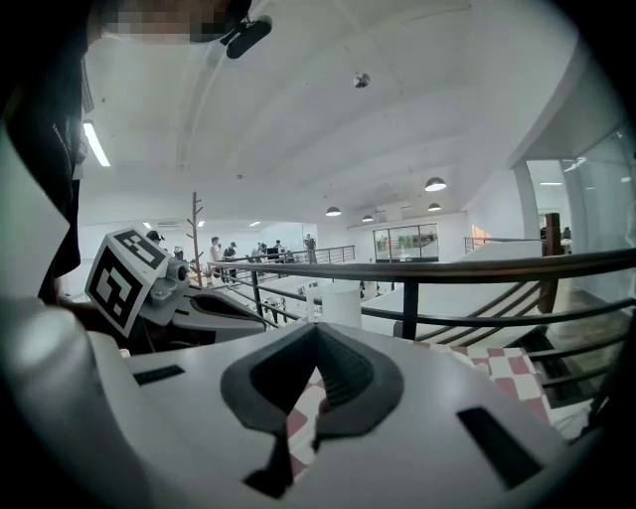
(1) Checking: how far is the kettle at pixel x=341, y=307 from my camera right now?
Solution: Estimated at 0.47m.
(2) Checking: how far is point x=376, y=236 from my camera right now?
Solution: Estimated at 6.78m.
(3) Checking: how far is point x=309, y=185 from my camera right now?
Solution: Estimated at 5.09m.
(4) Checking: how far is point x=447, y=323 from my camera right now?
Solution: Estimated at 0.45m.
(5) Checking: how far is point x=295, y=185 from my camera right now?
Solution: Estimated at 4.97m.
